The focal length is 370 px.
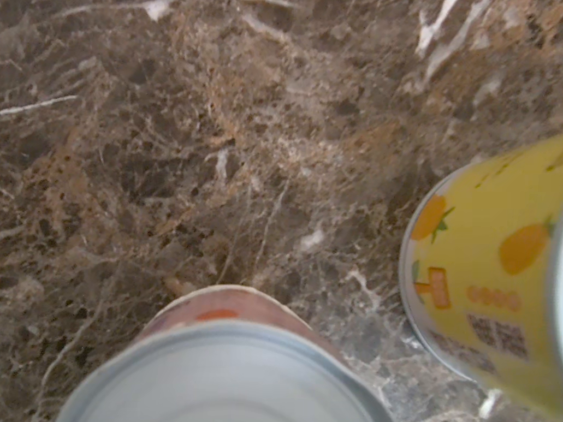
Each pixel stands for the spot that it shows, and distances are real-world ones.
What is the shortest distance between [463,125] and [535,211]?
0.212ft

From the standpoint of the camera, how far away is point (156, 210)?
4.93 inches

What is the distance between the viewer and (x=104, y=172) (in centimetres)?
12.4

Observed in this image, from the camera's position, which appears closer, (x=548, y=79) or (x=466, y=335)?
(x=466, y=335)

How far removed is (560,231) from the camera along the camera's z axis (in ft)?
0.259

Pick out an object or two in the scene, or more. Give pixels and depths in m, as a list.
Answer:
- yellow can (498, 280): 0.090 m

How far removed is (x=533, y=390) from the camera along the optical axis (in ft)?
0.288

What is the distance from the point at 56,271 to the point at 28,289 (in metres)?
0.012

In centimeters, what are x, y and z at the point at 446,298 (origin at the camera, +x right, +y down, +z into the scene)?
(4.5, 2.4, 11.0)

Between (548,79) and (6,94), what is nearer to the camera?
(6,94)

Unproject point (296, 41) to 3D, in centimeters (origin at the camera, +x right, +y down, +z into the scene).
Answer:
(0.4, -5.5, 13.8)

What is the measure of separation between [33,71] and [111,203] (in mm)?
52

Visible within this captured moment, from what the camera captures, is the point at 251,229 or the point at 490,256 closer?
the point at 490,256

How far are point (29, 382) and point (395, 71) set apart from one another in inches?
6.52

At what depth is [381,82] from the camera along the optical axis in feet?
0.463

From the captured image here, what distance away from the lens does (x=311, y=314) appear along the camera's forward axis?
130 mm

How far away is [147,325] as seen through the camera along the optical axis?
12.0 centimetres

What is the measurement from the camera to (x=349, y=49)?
141 mm
